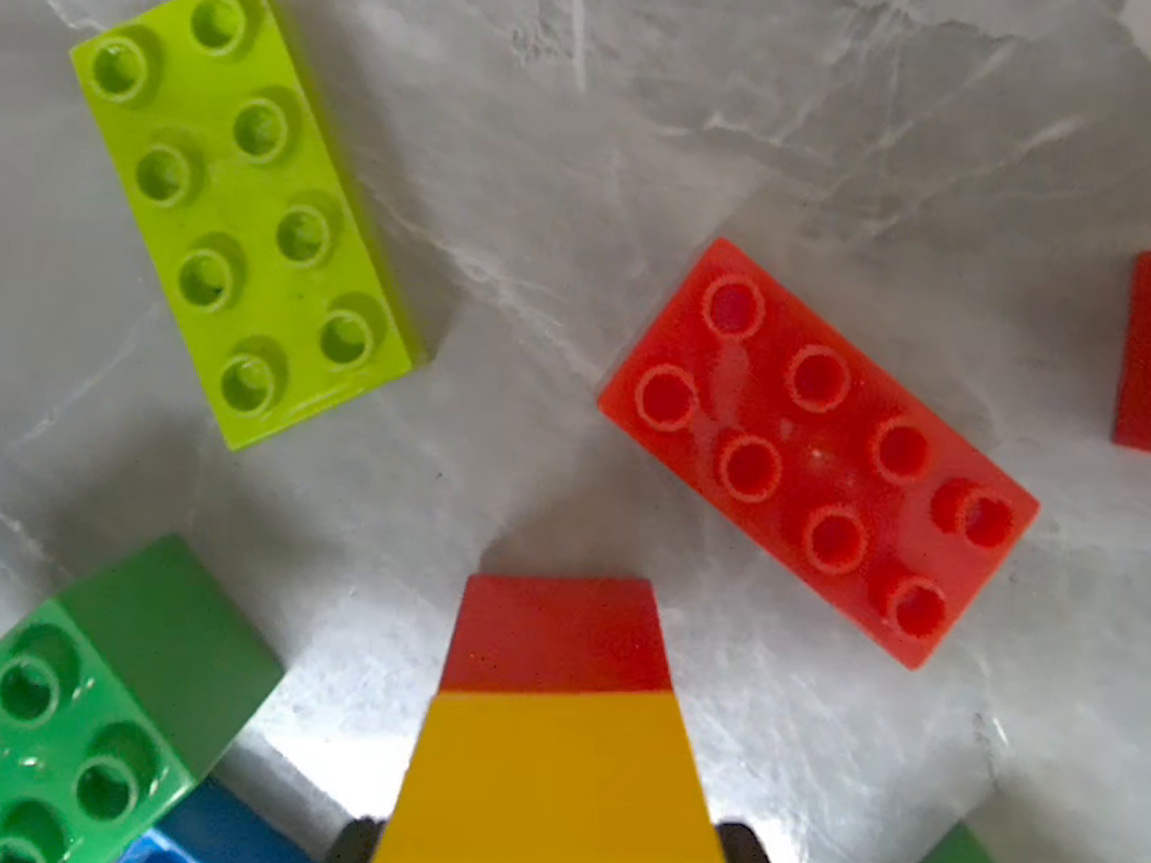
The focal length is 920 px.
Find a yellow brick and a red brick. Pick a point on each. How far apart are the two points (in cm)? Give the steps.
Yellow brick: at (549, 813), depth ≈ 9.1 cm
Red brick: at (556, 636), depth ≈ 13.6 cm
Offset in the image plane ≈ 0.4 cm
Depth offset = 13.6 − 9.1 = 4.5 cm
Total distance = √(offset in the image plane² + depth offset²) = √(0.4² + 4.5²) = 4.5 cm
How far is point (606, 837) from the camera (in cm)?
8.6
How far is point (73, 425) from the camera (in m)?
0.162
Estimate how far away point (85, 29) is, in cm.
16.0
